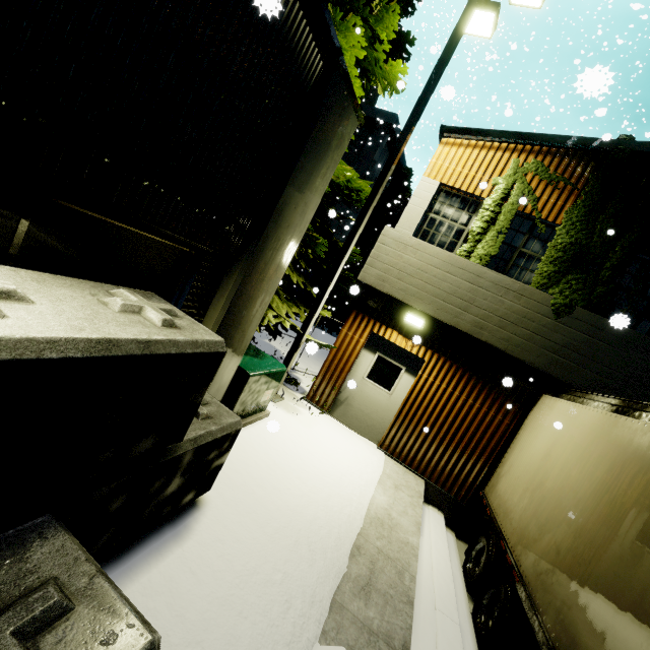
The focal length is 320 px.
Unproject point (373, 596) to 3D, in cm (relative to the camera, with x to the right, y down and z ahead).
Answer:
(57, 321, 384)

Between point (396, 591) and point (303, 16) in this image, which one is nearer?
point (303, 16)

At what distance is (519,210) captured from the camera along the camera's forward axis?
739 centimetres

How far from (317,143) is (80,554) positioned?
4265 millimetres

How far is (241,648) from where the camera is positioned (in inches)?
99.3

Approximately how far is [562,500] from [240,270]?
17.1ft

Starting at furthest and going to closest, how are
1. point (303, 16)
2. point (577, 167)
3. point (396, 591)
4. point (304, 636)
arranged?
point (577, 167) → point (396, 591) → point (303, 16) → point (304, 636)

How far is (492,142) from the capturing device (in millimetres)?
7629

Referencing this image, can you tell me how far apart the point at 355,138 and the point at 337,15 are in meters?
21.2

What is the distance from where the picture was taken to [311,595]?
3289 millimetres

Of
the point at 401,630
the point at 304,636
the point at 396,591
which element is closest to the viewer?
the point at 304,636

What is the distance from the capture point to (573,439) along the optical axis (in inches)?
194

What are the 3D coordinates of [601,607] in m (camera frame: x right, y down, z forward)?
(2.54, 2.60, 2.98)

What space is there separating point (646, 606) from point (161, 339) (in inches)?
168

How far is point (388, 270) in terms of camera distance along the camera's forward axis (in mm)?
8055

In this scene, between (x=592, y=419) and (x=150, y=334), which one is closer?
(x=150, y=334)

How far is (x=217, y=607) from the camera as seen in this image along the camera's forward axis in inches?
108

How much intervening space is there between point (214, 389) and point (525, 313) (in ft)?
21.3

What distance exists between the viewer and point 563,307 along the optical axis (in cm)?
680

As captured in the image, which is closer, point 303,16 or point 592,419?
point 303,16

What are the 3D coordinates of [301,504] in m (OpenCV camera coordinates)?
(-0.33, 2.48, 4.50)

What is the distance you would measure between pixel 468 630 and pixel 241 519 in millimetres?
3736

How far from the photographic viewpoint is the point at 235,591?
293 centimetres
